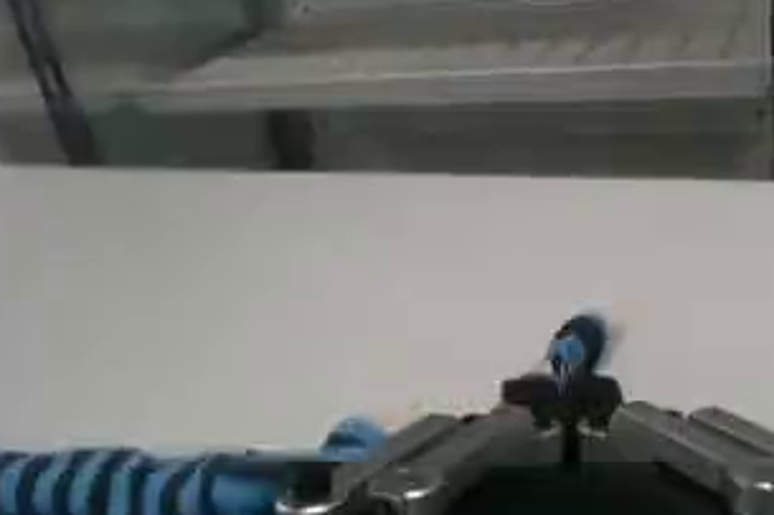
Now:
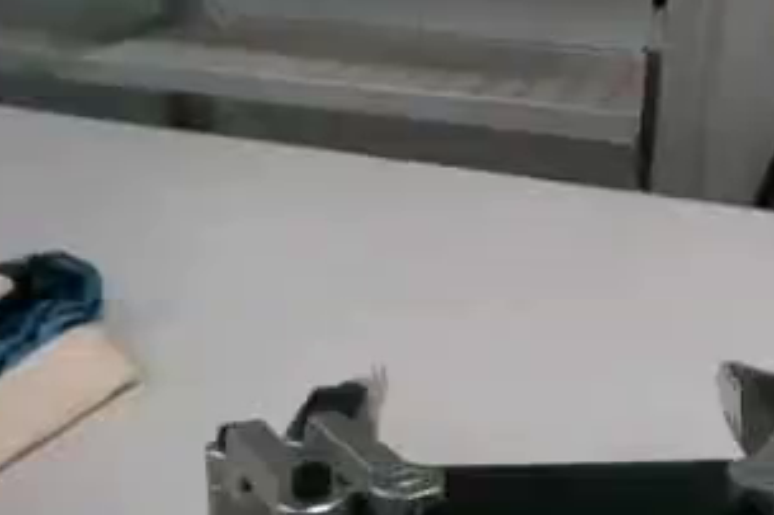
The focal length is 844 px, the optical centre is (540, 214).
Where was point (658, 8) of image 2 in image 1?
out of view
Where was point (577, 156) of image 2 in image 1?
[698, 109]
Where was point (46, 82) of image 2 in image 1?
[144, 116]
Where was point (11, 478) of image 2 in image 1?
out of view
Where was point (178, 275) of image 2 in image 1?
[259, 376]
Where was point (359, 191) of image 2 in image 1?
[461, 224]
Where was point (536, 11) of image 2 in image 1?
out of view
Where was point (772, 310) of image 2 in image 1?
out of view
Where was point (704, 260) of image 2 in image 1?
out of view
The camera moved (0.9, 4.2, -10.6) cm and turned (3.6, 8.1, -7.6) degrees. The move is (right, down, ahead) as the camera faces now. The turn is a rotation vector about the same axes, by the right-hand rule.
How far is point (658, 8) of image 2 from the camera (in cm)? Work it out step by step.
Match in image 1: out of view, so can't triangulate
Depth by eye ≈ 88.8 cm
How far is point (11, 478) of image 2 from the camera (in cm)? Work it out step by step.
Match in image 1: out of view, so can't triangulate
Depth by eye ≈ 29.8 cm
